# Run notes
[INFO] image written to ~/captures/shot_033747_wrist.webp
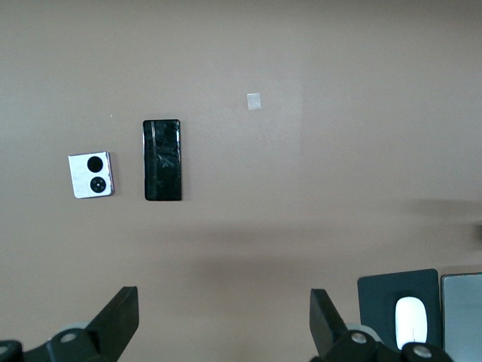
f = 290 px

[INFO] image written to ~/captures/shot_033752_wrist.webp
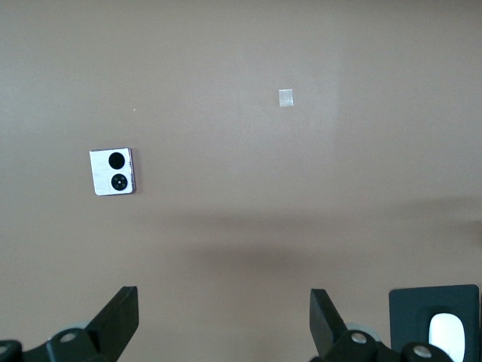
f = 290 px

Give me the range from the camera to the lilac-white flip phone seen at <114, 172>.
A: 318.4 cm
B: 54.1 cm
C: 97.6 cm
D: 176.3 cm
B
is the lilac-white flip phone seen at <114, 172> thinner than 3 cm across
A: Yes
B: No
B
